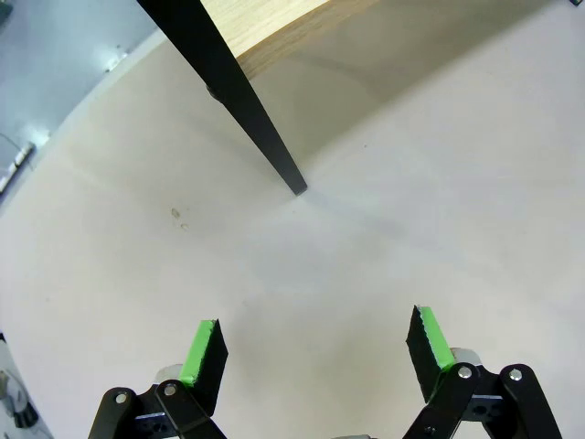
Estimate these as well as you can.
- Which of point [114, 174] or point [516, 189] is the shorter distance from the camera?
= point [516, 189]
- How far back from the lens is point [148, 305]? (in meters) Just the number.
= 0.260
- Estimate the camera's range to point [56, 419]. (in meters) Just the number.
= 0.267
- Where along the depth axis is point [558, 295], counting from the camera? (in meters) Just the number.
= 0.219
